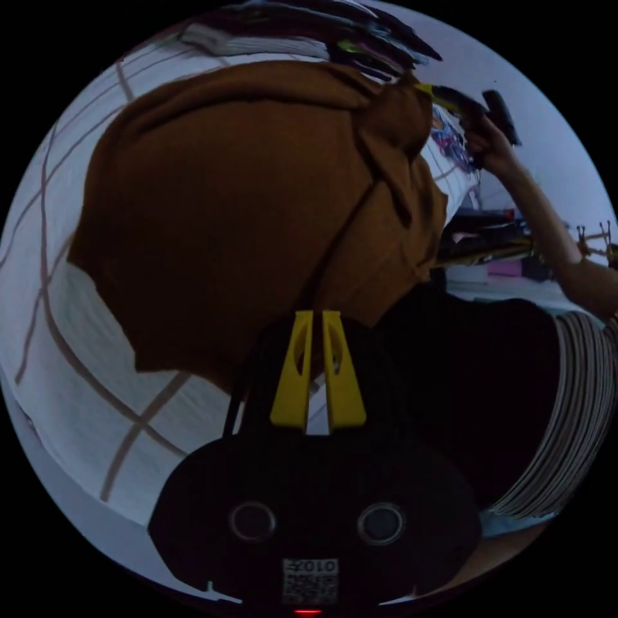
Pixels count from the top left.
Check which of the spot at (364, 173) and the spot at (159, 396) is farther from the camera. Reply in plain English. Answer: The spot at (364, 173), by depth.
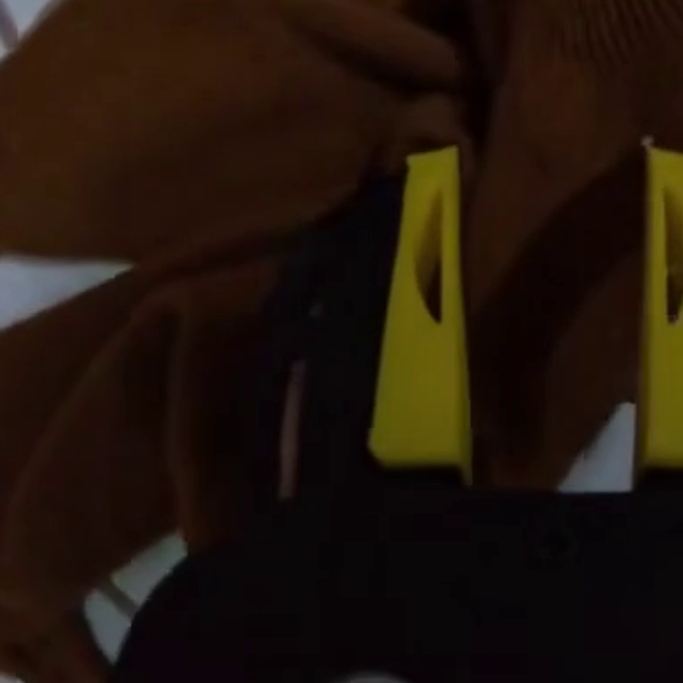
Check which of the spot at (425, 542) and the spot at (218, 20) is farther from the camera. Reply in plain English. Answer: The spot at (218, 20), by depth.
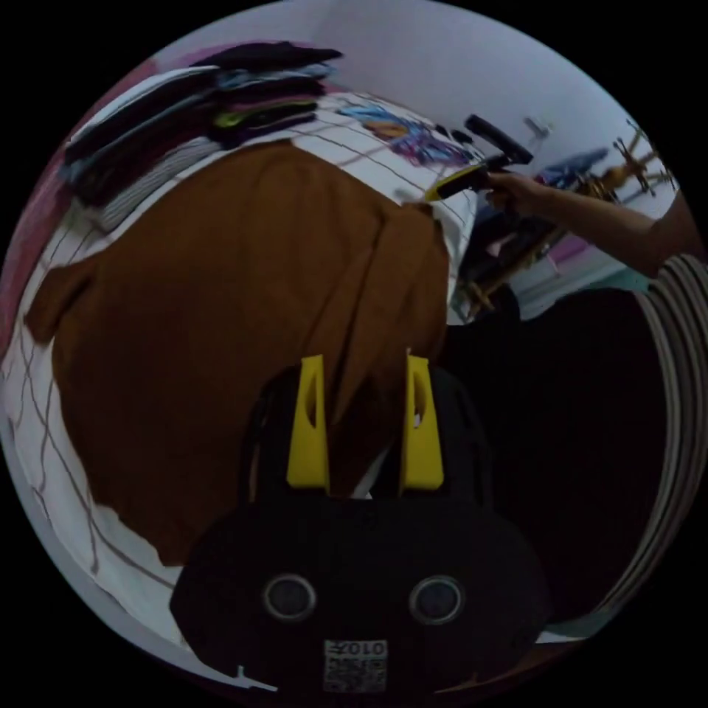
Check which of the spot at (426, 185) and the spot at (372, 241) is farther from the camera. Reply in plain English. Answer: The spot at (426, 185), by depth.
